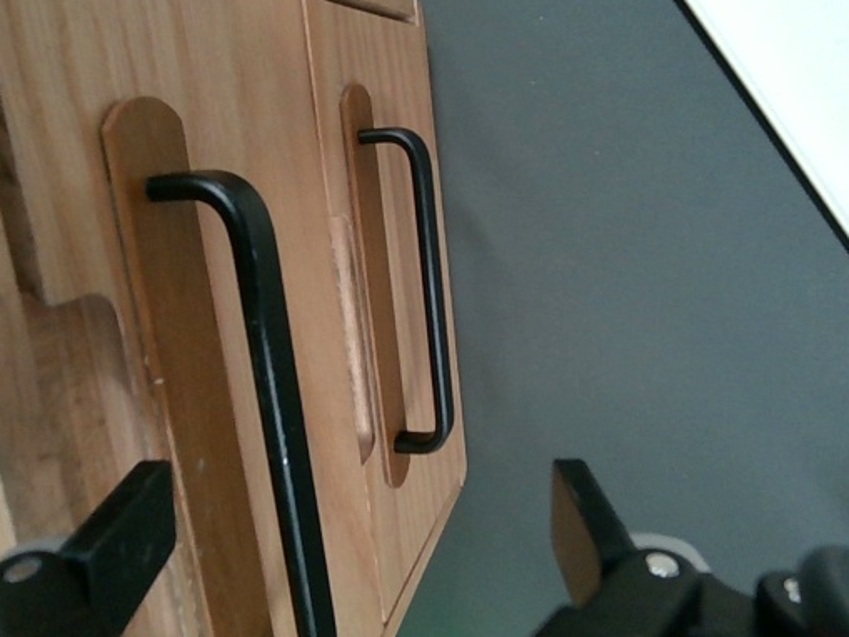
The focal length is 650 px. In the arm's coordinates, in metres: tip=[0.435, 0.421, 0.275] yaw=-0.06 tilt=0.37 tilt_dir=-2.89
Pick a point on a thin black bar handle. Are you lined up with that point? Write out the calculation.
Thin black bar handle: pixel (227, 192)
Going straight down, the gripper lands at: (540, 228)
Offset right in the picture ≈ -0.039 m
Offset up in the picture ≈ 0.064 m
Picture right, in the arm's axes = (cos(yaw), sin(yaw)) = (cos(-0.06), sin(-0.06)) = (0.998, -0.060)
Picture up, in the arm's axes = (-sin(yaw), cos(yaw)) = (0.060, 0.998)
Move = offset right · picture right + offset up · picture up = -0.039 · (0.998, -0.060) + 0.064 · (0.060, 0.998) = (-0.035, 0.066) m
New position = tip + move = (0.435, 0.421) + (-0.035, 0.066) = (0.400, 0.487) m
Distance to move = √((-0.035)² + 0.066²) = 0.075 m
Lined up (within 0.02 m)? 0.075 ≥ 0.02, so no
